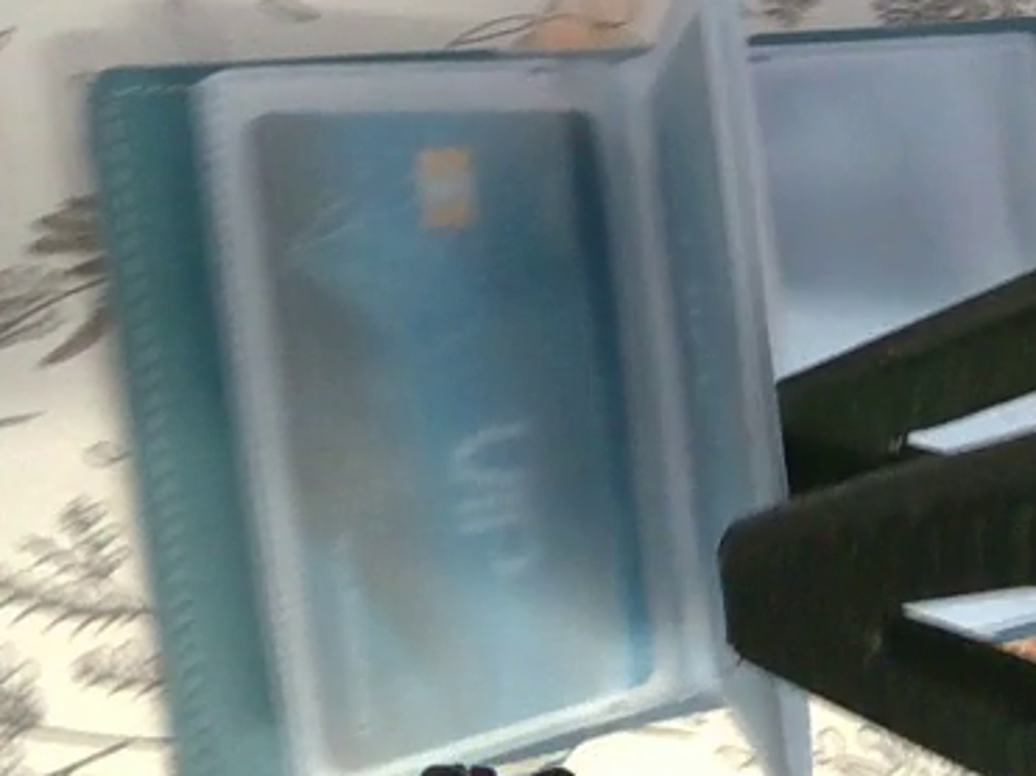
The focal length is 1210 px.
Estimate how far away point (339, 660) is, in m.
0.174
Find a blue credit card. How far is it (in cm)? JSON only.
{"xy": [431, 230], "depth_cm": 17.3}
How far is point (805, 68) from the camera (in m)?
0.193
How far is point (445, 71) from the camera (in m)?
0.178
